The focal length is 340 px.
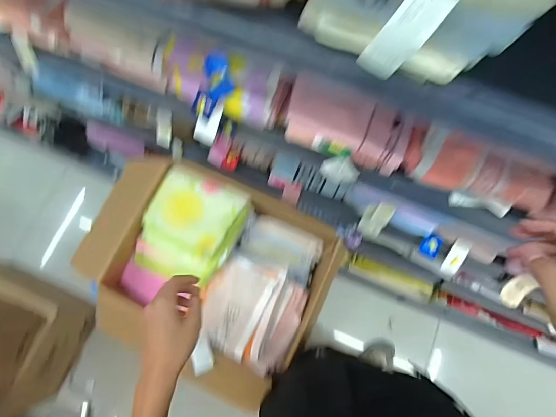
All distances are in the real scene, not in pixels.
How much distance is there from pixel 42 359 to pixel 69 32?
105.0cm

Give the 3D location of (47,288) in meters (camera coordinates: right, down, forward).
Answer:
(-0.912, 0.315, 1.282)

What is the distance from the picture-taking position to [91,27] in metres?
0.55

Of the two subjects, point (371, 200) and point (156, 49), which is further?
point (371, 200)

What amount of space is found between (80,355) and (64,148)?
82.5 centimetres

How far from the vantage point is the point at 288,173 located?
32.00 inches

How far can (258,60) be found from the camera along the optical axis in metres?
0.47

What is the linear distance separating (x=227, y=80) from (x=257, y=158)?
0.968 ft

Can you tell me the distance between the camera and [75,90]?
0.75 meters

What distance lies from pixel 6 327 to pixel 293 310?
0.83m

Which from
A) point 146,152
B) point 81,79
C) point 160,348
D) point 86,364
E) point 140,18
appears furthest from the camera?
point 86,364

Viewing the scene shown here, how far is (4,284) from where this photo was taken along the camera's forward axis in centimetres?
115.0

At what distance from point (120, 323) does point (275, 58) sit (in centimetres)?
59.1

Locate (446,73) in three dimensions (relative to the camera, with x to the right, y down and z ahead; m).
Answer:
(0.168, -0.134, 0.346)

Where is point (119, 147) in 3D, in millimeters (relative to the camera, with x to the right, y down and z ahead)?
(-555, -212, 1147)

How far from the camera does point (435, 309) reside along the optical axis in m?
1.34

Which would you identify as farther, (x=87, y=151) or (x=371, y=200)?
(x=87, y=151)

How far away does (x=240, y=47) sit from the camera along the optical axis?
47.0 cm

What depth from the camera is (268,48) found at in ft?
1.46

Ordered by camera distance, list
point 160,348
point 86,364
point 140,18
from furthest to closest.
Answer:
point 86,364 → point 140,18 → point 160,348

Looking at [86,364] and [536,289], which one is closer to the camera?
[536,289]

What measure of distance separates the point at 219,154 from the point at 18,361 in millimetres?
897

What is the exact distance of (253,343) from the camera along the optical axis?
63.5 cm
